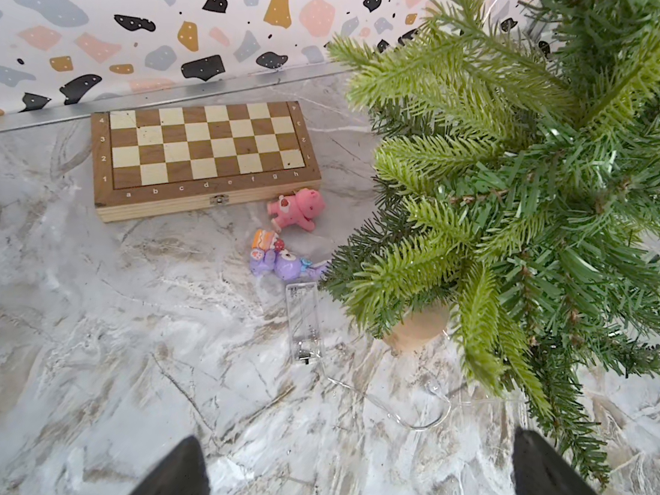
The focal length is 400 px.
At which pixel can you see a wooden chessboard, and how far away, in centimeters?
(205,156), 47.1 centimeters

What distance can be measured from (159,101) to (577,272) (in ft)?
1.718

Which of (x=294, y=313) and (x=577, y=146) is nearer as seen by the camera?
(x=577, y=146)

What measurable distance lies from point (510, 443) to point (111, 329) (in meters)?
0.417

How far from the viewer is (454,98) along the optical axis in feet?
0.616

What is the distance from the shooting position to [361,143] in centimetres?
56.4

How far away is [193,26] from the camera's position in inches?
19.70

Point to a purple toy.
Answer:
[281, 261]

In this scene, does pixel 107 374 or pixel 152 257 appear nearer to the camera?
pixel 107 374

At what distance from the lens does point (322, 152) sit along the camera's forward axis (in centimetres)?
54.5

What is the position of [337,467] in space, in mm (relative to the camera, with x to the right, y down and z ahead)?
(9, 191, 390)

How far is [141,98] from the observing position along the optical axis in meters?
0.536

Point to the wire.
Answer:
(419,428)

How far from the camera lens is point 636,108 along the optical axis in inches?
6.45

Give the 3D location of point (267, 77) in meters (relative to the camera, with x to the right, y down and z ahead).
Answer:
(-0.090, -0.235, 0.594)

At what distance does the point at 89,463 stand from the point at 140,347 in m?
0.092

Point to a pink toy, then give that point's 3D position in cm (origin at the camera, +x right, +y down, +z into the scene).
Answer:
(295, 207), at (-3.8, -4.3, 47.0)

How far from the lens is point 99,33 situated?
0.462 m

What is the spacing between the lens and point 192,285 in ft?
1.442

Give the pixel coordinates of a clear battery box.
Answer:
(303, 317)

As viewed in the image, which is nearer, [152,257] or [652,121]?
[652,121]

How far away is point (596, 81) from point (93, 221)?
0.466 meters
